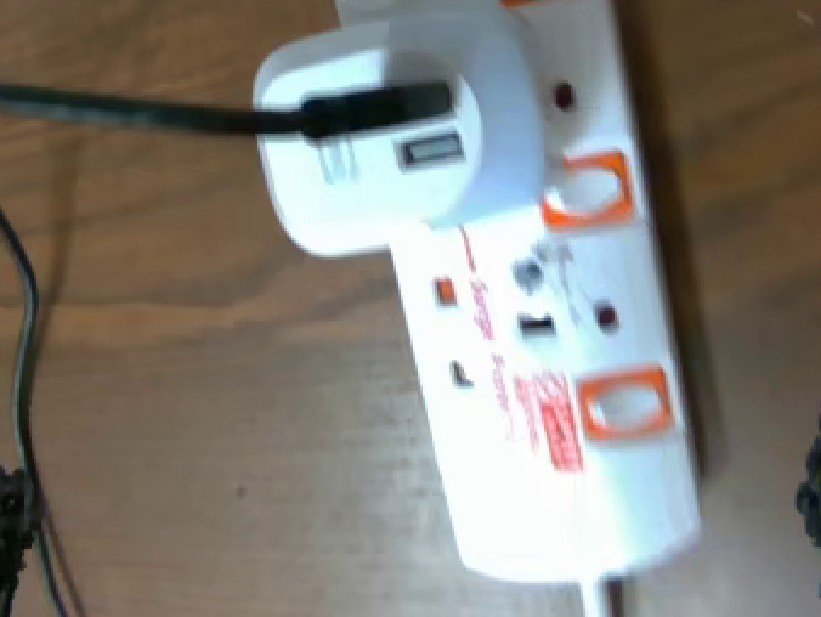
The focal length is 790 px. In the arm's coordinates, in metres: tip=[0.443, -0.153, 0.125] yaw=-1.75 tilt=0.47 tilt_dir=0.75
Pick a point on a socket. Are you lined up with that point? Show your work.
Socket: pixel (559, 389)
Going straight down, the gripper lands at: (550, 290)
Error right in the picture: about 0.003 m
Error up in the picture: about -0.026 m
Picture right, in the arm's axes = (cos(yaw), sin(yaw)) = (cos(-1.75), sin(-1.75)) = (-0.178, -0.984)
Picture up, in the arm's axes = (-sin(yaw), cos(yaw)) = (0.984, -0.178)
Move = error right * picture right + error up * picture up = 0.003 * (-0.178, -0.984) + (-0.026) * (0.984, -0.178) = (-0.026, 0.002) m
Goal = tip + move = (0.443, -0.153) + (-0.026, 0.002) = (0.417, -0.151) m
Length of the move = sqrt((-0.026)^2 + 0.002^2) = 0.026 m
Lined up (within 0.02 m)? 0.026 >= 0.02, so no
